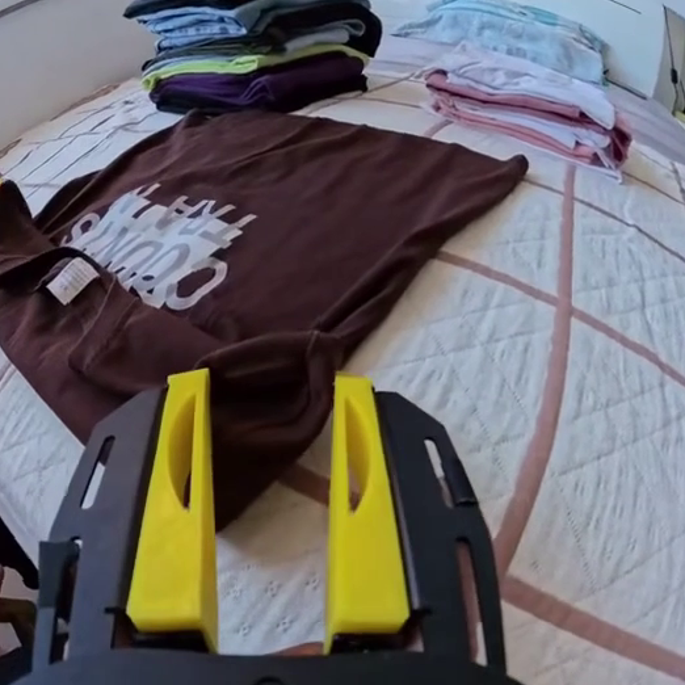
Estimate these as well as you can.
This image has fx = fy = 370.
The image puts the spot at pixel (85, 252) at a depth of 29.0 cm.
From the viewpoint of this photo, the spot at pixel (106, 183) is 38.7 cm away.
Depth-wise, the spot at pixel (51, 181) exceeds the spot at pixel (373, 599) by 41.2 cm.
Going straight from the spot at pixel (373, 599) to the spot at pixel (526, 375) covers 18.0 cm.
